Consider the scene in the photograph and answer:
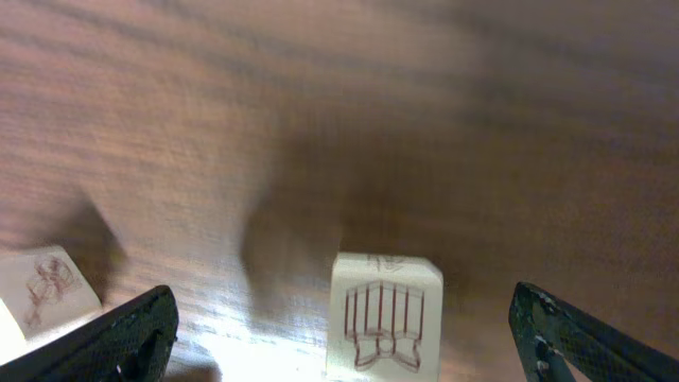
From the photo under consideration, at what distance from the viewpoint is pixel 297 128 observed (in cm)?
12.8

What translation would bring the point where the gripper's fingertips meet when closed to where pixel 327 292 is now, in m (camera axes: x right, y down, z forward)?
(-0.003, 0.002, 0.029)

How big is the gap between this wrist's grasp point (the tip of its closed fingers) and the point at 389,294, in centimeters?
1.6

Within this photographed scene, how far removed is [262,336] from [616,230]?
0.426ft

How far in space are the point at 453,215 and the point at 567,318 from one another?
5.3 cm

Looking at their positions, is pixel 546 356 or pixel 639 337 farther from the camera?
pixel 639 337

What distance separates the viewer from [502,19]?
12.4 centimetres

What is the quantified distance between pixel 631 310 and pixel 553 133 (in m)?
0.066

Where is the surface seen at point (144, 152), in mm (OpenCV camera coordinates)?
(-73, -14, 131)

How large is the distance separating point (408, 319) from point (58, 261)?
0.125 metres

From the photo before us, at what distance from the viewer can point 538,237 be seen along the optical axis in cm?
11.9

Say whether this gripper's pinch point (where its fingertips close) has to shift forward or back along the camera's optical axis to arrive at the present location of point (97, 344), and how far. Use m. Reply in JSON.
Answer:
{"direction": "back", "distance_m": 0.029}

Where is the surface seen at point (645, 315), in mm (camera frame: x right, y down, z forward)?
(105, 43, 115)

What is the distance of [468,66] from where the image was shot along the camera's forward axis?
0.124 m

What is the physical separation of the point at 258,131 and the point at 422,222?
0.069 m

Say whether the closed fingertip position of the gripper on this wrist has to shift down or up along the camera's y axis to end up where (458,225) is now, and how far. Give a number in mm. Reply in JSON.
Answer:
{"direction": "up", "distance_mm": 22}

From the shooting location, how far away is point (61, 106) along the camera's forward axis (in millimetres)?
135

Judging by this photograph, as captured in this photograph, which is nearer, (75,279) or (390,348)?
(390,348)

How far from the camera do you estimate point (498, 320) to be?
119 millimetres

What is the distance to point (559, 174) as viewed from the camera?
120 mm

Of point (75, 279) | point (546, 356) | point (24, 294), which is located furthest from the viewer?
point (75, 279)

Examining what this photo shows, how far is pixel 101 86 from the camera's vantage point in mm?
134

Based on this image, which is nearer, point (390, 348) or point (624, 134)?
point (390, 348)

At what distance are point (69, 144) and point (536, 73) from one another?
0.178 meters

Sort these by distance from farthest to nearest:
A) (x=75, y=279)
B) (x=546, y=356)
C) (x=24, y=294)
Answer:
(x=75, y=279)
(x=24, y=294)
(x=546, y=356)

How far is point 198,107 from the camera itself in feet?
0.428

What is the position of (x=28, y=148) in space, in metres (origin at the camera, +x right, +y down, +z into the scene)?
(-0.122, -0.016, 0.135)
